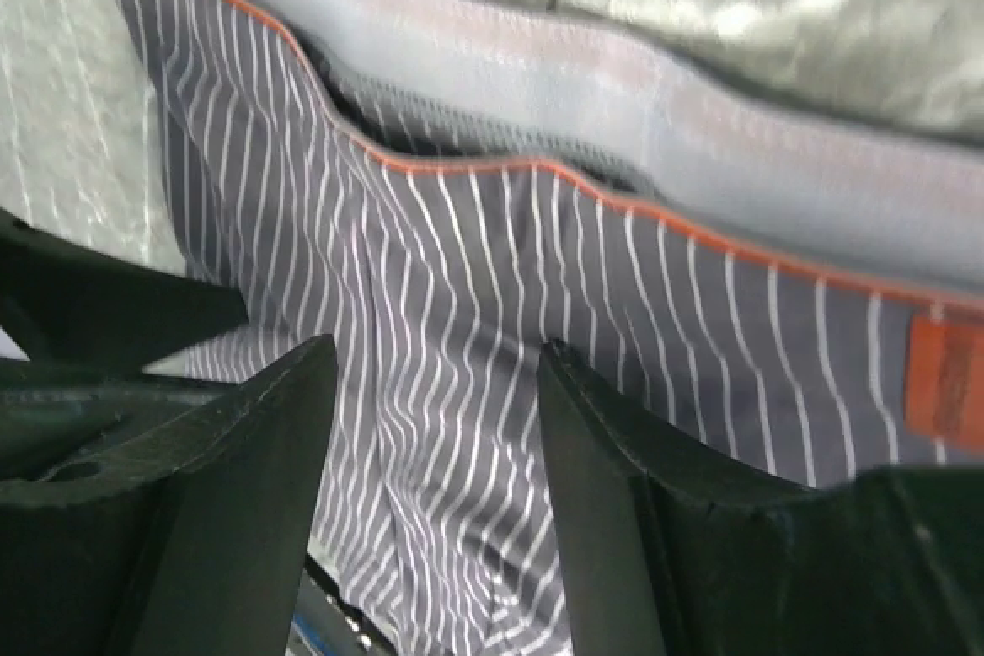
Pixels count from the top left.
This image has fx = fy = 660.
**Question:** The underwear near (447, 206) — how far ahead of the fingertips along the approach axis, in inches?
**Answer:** 0.8 in.

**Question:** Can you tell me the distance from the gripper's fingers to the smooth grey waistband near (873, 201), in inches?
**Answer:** 3.6 in.

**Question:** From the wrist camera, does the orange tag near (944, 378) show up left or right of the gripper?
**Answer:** Right.

